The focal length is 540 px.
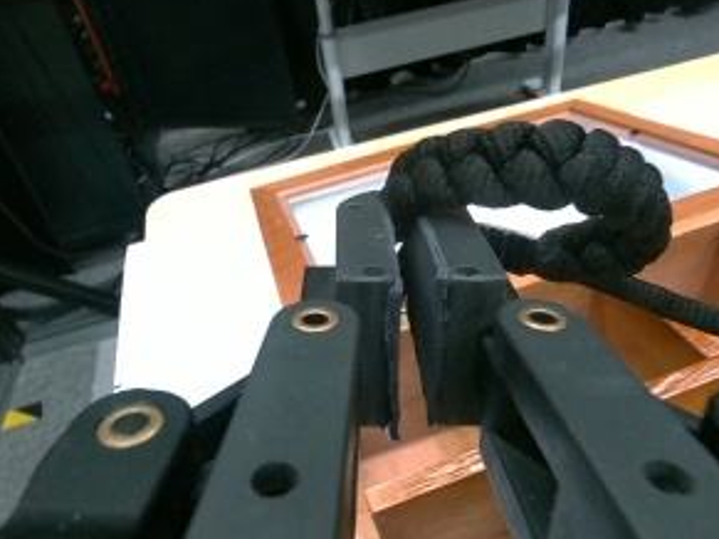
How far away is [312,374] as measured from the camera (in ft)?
0.206

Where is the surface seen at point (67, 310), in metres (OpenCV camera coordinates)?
(-0.792, 0.111, 1.450)

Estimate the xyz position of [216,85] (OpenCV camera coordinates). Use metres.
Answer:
(-0.506, -0.650, 1.880)

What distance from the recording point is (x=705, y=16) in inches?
89.34

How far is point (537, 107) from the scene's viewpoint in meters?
0.415

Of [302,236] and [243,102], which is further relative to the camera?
[243,102]

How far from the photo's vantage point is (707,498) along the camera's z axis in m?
0.044

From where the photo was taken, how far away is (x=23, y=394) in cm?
123.1

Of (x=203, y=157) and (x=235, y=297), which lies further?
(x=203, y=157)

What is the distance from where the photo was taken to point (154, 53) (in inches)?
73.24

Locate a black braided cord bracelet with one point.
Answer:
(534, 179)

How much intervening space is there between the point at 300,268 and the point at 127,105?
1.967 m

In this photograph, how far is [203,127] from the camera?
2029mm

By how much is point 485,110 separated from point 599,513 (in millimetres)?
2006

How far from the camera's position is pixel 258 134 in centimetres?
206.5

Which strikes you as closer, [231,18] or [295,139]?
[231,18]

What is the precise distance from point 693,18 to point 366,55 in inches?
61.08

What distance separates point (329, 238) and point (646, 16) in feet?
8.444
